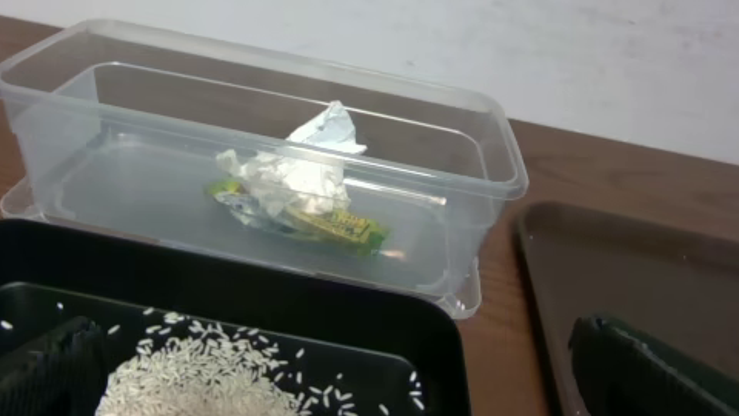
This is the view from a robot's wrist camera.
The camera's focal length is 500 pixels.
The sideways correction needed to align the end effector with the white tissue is 0.026 m to the left.
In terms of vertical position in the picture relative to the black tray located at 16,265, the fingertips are further down.
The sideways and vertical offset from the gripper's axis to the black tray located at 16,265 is 0.182 m to the left and 0.104 m down.
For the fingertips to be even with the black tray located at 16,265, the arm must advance 0.157 m.
